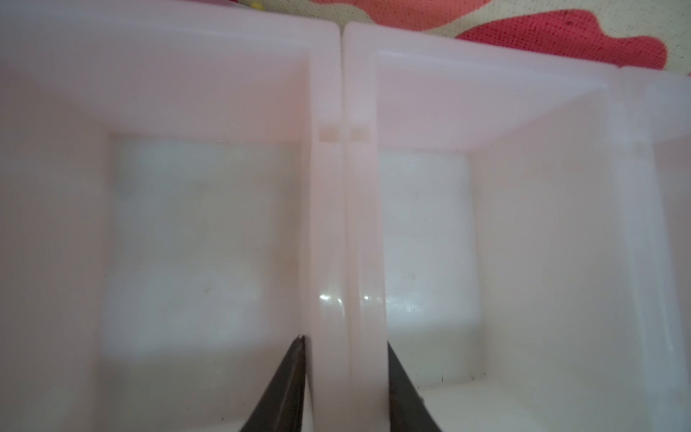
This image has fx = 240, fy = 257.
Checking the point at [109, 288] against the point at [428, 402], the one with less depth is the point at [109, 288].
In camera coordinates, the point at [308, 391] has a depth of 7.7 centimeters.
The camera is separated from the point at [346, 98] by 7.4 centimeters.
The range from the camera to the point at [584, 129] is 10.5 centimeters.
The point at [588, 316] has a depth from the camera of 10.5 centimeters.
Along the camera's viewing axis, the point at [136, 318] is 12.3 centimeters out.
